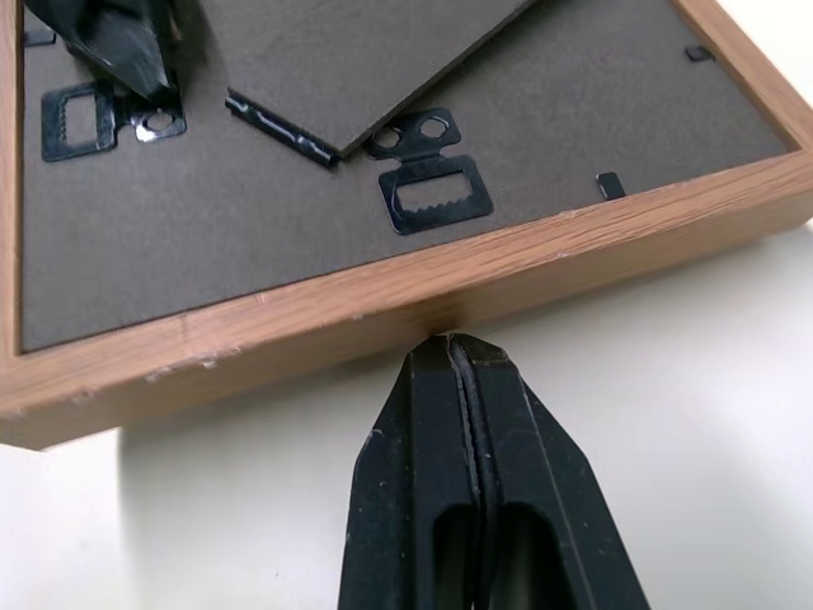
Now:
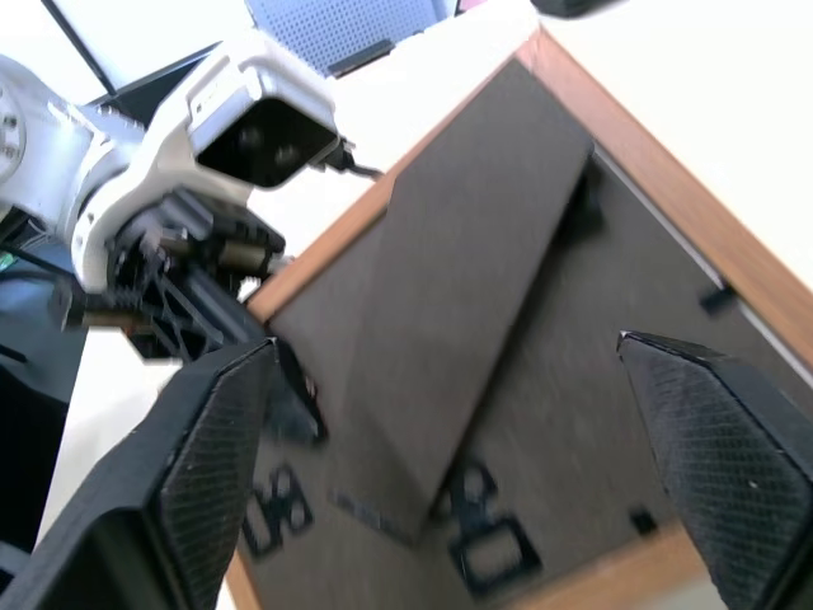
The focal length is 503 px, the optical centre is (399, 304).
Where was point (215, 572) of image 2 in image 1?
on the gripper
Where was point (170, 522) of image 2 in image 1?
on the gripper
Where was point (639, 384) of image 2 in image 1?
on the gripper
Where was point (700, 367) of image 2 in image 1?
on the gripper
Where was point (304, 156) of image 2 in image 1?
out of view
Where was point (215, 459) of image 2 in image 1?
on the gripper
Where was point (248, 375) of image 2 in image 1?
on the gripper
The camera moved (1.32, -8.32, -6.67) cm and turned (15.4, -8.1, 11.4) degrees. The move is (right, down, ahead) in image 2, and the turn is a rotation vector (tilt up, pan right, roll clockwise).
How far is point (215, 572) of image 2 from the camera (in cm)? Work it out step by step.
Same point in image 1: it moves with the camera, so can't triangulate
Depth by eye ~ 7.1 cm
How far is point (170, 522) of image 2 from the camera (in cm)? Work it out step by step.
Same point in image 1: it moves with the camera, so can't triangulate
Depth by eye ~ 5.9 cm
